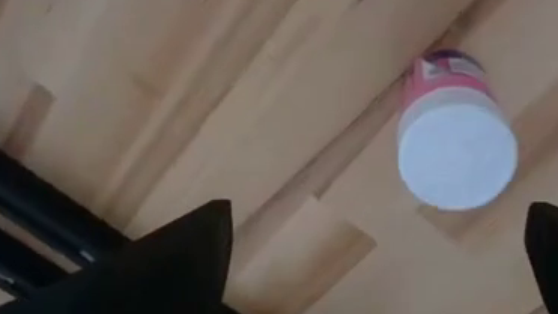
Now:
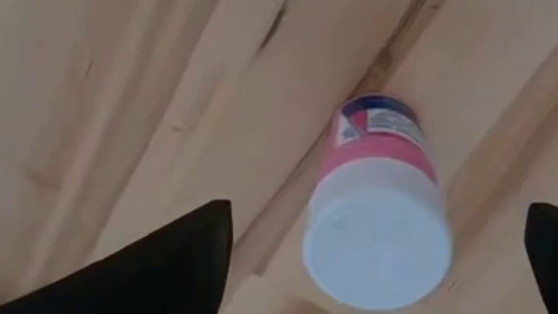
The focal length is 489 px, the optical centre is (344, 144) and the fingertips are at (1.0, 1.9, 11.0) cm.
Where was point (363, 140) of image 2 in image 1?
[447, 77]
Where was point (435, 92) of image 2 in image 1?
[502, 55]
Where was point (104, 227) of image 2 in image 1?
[194, 136]
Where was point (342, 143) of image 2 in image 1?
[428, 78]
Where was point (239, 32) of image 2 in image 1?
out of view
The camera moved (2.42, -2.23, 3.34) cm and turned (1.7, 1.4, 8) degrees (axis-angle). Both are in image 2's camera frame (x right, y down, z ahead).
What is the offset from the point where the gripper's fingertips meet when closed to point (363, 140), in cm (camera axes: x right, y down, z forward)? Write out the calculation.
Match in image 1: (447, 77)
Lens distortion: small
With the camera's turn undone = (447, 77) rotated by (-1.7, -1.4, -8) degrees = (425, 79)
Disparity in x = 425 - 363 = 62 px
Pixels from centre = 425 - 344 = 81 px
Depth = (focal length * move right - pixels from centre * move ahead) / disparity = (489 * 2.42 - 81 * 3.34) / 62 = (1183.38 - 270.54) / 62 = 912.84 / 62 = 14.7 cm
Right of the camera = (x - centre x) * depth / focal length = (363 - 344) * 14.7 / 489 = 0.6 cm
Down from the camera = (y - centre y) * depth / focal length = (140 - 144) * 14.7 / 489 = -0.1 cm
Offset = (right, down, depth) - fingertips = (0.6, -0.1, 14.7) - (1.0, 1.9, 11.0) = (-0.4, -2.0, 3.7) cm
If I closed now, would that point be between the fingertips? no
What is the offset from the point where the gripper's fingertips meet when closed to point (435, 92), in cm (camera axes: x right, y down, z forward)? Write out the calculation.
Match in image 1: (502, 55)
Lens distortion: small
With the camera's turn undone = (502, 55) rotated by (-1.7, -1.4, -8) degrees = (475, 50)
Disparity in y = 50 - 92 = -42 px
Pixels from centre = 50 - 144 = -94 px
Depth = (focal length * move down - pixels from centre * move ahead) / disparity = (489 * (-2.23) - (-94) * 3.34) / (-42) = (-1090.47 - (-313.96)) / (-42) = -776.51 / (-42) = 18.5 cm
Right of the camera = (x - centre x) * depth / focal length = (435 - 344) * 18.5 / 489 = 3.4 cm
Down from the camera = (y - centre y) * depth / focal length = (92 - 144) * 18.5 / 489 = -2.0 cm
Offset = (right, down, depth) - fingertips = (3.4, -2.0, 18.5) - (1.0, 1.9, 11.0) = (2.4, -3.9, 7.5) cm
If I closed now, would that point be between the fingertips? no
